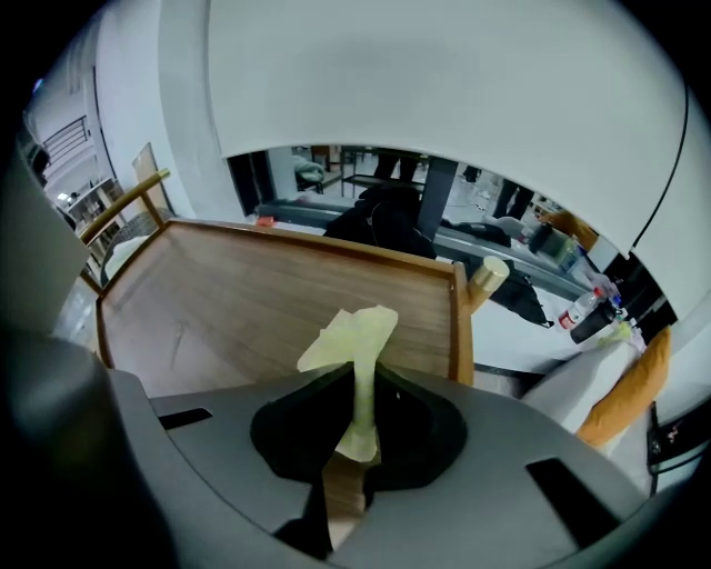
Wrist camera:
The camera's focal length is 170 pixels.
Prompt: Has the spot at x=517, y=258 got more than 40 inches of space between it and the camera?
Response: No.

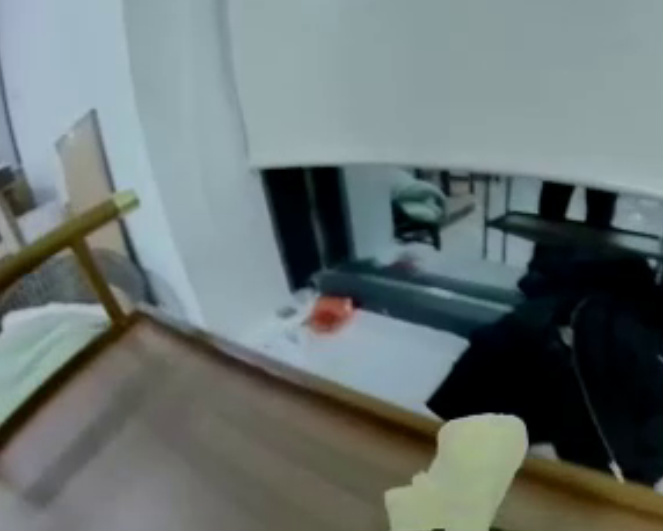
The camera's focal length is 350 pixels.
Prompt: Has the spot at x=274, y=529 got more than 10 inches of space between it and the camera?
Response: No.

